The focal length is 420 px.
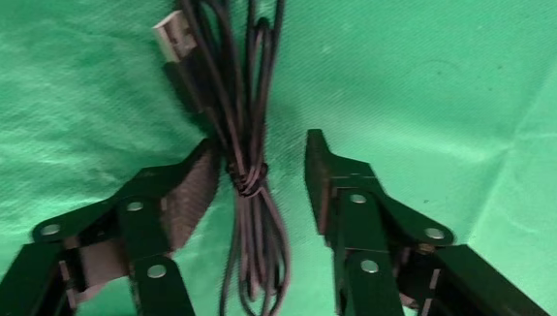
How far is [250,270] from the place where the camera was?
18.0 centimetres

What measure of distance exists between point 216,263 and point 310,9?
0.110 metres

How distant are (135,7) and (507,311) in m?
0.128

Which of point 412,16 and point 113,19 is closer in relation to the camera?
point 113,19

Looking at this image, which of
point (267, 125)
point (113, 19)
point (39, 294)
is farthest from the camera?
point (267, 125)

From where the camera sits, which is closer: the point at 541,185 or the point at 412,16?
the point at 412,16

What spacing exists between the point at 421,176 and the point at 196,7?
0.133m

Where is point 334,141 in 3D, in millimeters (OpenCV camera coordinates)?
(23, -7, 181)

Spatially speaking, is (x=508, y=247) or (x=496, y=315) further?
(x=508, y=247)

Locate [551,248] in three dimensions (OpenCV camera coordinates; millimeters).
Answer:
(162, 54, 269)

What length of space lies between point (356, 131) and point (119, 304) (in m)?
0.121

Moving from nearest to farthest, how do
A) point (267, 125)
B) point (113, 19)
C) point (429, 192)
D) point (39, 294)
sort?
point (39, 294)
point (113, 19)
point (267, 125)
point (429, 192)

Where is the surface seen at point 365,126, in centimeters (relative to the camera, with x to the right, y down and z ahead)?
(3.7, -1.4, 18.5)

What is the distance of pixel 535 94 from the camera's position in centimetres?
21.5

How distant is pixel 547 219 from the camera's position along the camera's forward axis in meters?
0.257

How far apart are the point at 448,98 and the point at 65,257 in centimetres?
16.8

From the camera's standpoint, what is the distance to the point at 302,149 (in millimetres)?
177

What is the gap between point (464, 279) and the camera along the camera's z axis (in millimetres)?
97

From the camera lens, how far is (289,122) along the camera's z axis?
0.556ft

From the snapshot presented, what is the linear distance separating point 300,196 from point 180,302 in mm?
106

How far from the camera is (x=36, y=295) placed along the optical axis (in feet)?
0.271

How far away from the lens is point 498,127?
214 mm

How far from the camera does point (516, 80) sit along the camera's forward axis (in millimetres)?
207
